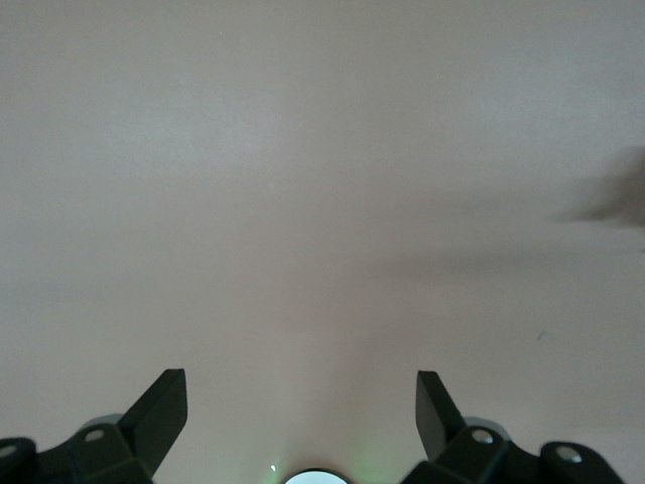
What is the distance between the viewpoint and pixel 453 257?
0.611 m

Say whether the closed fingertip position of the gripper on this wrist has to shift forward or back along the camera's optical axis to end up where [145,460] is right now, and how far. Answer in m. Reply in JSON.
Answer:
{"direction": "back", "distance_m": 0.044}

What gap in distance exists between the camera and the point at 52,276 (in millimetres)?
642

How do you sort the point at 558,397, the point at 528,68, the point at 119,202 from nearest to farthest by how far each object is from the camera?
1. the point at 528,68
2. the point at 119,202
3. the point at 558,397

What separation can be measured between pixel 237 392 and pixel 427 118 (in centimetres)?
54.6

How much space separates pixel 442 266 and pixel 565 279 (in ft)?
0.643

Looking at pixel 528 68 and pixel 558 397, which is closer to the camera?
pixel 528 68

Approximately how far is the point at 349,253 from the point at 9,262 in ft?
1.835

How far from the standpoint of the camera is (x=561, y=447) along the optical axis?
9.8 centimetres

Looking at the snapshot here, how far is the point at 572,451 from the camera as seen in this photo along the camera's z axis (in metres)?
0.095

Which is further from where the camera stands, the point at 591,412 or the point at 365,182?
the point at 591,412

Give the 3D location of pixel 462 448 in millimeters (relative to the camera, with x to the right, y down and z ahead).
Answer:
(35, 52, 101)

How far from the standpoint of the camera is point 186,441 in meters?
0.703

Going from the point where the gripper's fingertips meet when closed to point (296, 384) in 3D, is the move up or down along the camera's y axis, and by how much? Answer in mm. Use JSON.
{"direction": "down", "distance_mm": 175}

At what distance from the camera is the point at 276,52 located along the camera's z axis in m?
0.555

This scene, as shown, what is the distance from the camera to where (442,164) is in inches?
22.88

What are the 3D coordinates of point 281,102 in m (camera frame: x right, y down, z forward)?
(-0.064, -0.210, 0.569)

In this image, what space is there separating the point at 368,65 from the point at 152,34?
1.023 ft

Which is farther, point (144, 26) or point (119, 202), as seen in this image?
point (119, 202)

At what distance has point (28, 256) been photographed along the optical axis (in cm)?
63.5

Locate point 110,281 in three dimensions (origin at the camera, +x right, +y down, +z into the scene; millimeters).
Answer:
(-355, 58, 640)

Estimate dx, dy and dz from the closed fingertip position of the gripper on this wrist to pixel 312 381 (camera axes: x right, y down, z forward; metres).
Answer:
(-0.012, 0.169, 0.503)

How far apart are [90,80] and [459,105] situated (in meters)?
0.542

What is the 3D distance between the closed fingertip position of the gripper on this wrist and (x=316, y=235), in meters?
0.454

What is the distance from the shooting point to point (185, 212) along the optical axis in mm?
610

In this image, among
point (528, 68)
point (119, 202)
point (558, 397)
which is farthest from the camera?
point (558, 397)

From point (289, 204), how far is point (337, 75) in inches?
7.85
